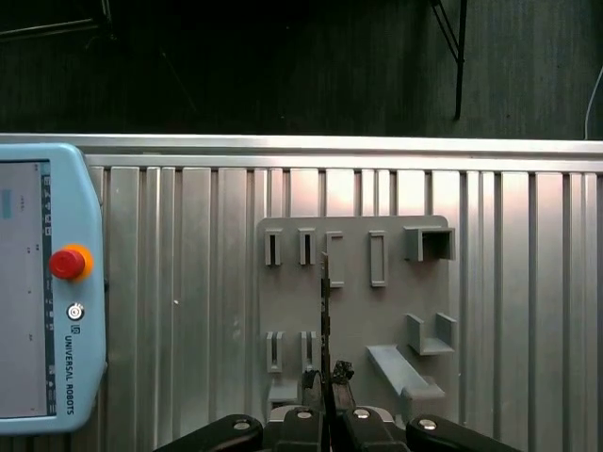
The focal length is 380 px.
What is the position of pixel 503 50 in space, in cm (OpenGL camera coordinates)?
(69.7, 62.0, -126.6)

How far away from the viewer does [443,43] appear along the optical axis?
49.29 inches

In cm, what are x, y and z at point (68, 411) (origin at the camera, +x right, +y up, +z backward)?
(-23.3, -18.2, -37.1)

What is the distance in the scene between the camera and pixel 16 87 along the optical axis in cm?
120.7

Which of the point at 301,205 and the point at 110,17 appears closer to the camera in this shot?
the point at 301,205

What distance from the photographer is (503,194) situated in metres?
0.417

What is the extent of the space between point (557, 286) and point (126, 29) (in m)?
1.384

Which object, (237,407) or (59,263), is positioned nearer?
(59,263)

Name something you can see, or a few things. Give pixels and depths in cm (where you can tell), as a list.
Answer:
- light blue teach pendant (48, 292): 37.6 cm
- grey fixture plate (357, 310): 40.5 cm
- ram (325, 302)
- ribbed metal table (188, 282): 40.8 cm

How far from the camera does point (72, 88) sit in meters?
1.211

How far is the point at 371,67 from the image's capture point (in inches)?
48.80

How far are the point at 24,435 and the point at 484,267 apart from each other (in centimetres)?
51.1

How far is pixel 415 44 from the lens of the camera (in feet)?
4.093

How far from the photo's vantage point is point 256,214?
16.16 inches

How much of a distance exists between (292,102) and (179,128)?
38.1 centimetres

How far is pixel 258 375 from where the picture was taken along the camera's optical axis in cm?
40.8

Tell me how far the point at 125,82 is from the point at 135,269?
1.044 m
